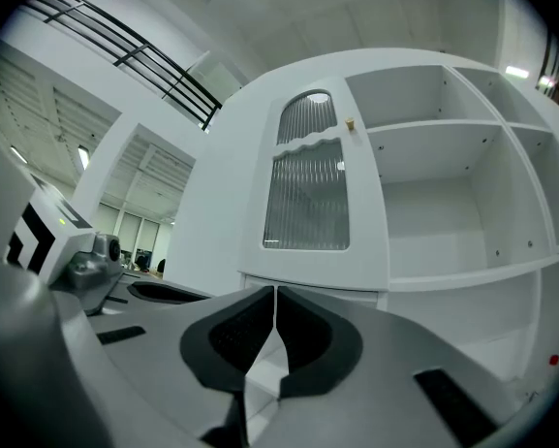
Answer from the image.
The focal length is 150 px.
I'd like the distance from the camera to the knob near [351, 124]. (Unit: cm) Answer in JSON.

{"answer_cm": 25.7}

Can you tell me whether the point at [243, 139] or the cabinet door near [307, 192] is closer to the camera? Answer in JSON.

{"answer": "cabinet door near [307, 192]"}

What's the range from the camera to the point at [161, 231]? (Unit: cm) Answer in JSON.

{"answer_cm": 562.9}

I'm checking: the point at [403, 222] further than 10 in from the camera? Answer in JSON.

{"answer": true}

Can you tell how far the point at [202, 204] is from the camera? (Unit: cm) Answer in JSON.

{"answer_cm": 105.5}

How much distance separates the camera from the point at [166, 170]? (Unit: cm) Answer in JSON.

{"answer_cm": 209.4}

